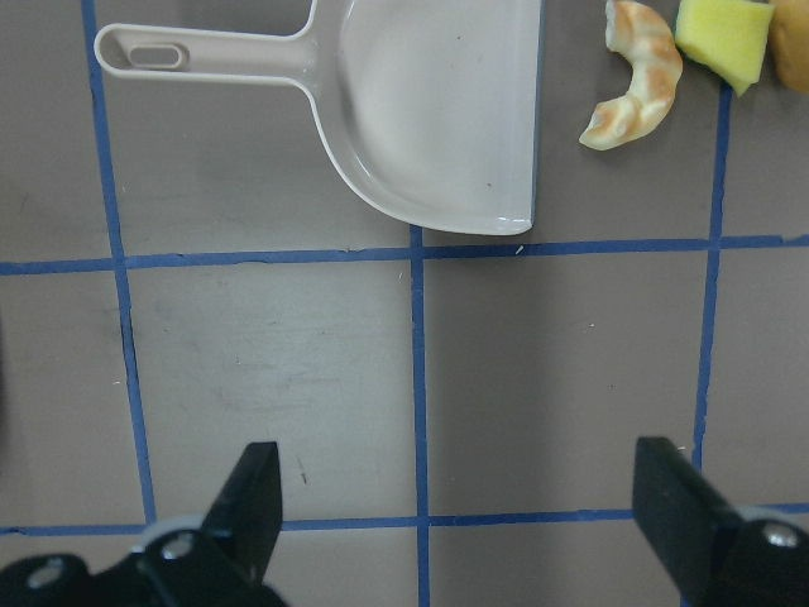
The distance from the camera to the dustpan handle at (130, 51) comes out to 37.3 cm.
Lining my fingers up with the dustpan handle takes a sideways move of 19.7 cm left.
